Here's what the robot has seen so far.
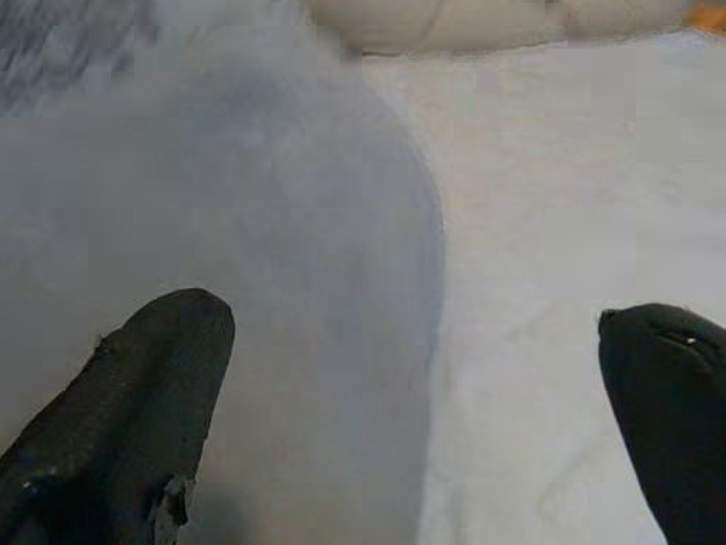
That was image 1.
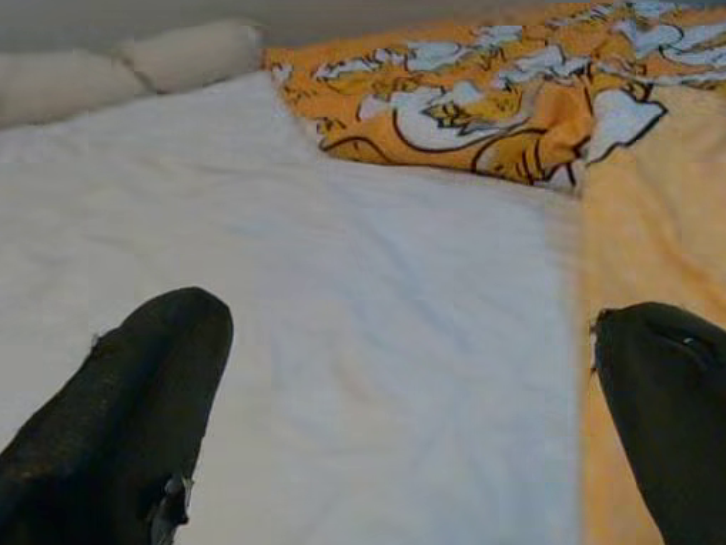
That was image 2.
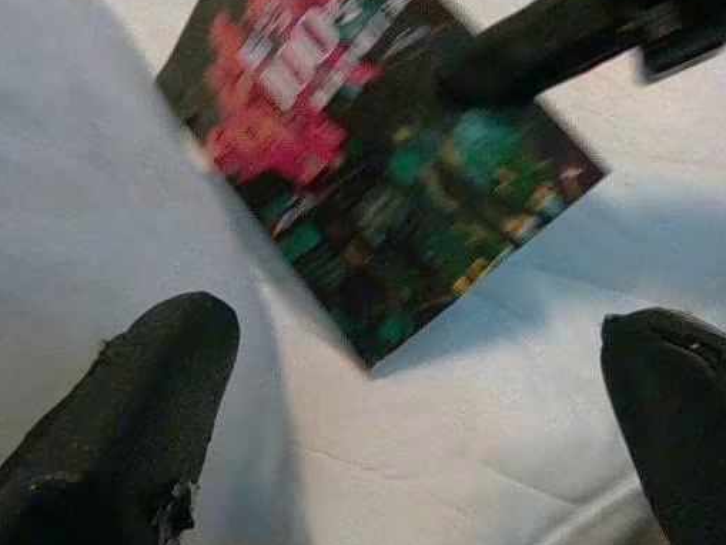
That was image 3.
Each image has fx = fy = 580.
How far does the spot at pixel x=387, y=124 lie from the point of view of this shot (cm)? approximately 27.4 cm
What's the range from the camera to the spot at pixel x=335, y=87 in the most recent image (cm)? approximately 28.4 cm
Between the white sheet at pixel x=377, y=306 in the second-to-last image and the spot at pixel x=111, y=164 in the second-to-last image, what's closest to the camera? the white sheet at pixel x=377, y=306 in the second-to-last image
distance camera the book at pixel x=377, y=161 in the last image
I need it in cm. approximately 28.0 cm
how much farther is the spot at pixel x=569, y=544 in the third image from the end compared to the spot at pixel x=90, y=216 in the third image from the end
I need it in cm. approximately 12.7 cm
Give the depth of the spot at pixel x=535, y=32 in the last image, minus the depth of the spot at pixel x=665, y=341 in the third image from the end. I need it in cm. 13.6 cm
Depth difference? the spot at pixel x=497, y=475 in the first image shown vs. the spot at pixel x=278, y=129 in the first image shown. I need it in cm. approximately 9.5 cm
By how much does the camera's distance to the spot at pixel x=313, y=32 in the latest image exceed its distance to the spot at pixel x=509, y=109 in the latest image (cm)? approximately 4.1 cm
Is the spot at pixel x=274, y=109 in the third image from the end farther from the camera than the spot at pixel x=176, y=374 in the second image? yes
